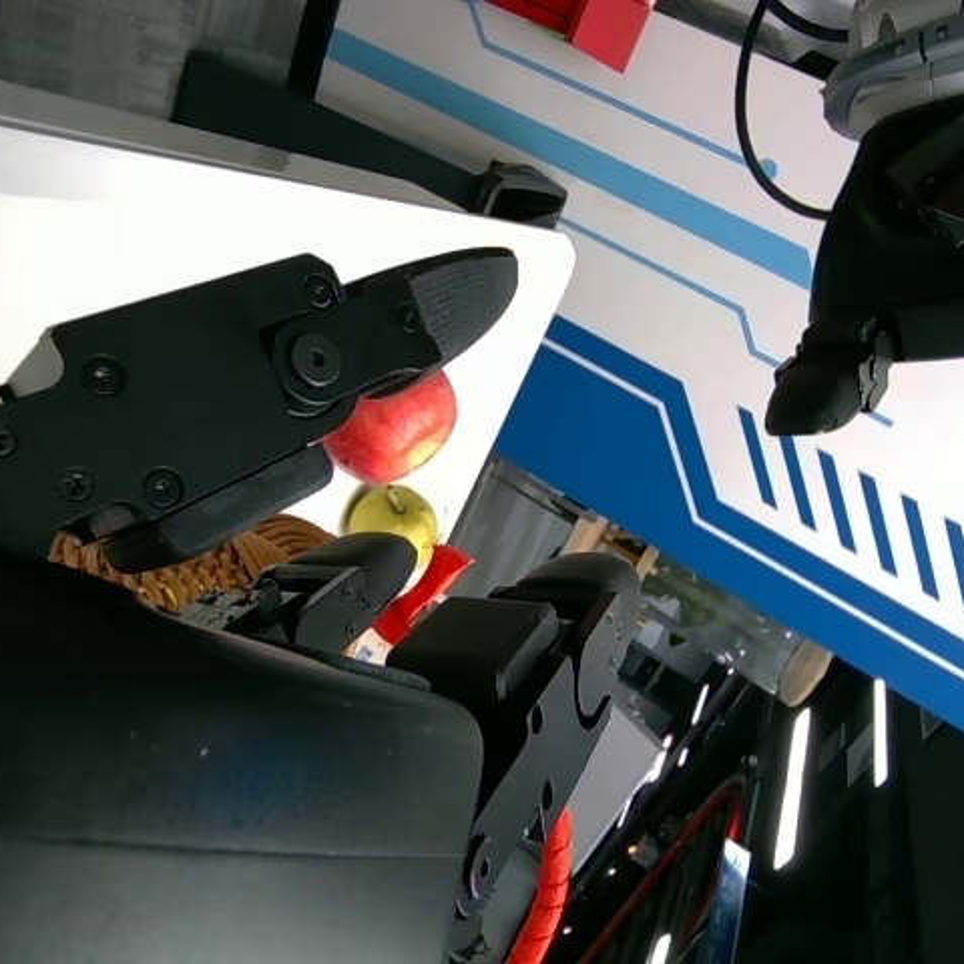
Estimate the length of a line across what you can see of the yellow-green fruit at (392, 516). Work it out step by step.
True size ≈ 6.1 cm
Endpoints: (358, 500), (436, 537)
Size in the image = sqrt((436 - 358)^2 + (537 - 500)^2) = 86 px
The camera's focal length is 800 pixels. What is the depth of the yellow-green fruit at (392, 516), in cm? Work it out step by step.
Distance from the camera = focal length * true size / size in the image = 800 * 6.1 / 86 = 56.7 cm
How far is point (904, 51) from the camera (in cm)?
26.7
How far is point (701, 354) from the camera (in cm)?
100.8
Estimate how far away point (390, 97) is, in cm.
106.5
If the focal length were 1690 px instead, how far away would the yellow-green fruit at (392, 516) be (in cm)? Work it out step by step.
Distance from the camera = focal length * true size / size in the image = 1690 * 6.1 / 86 = 119.9 cm
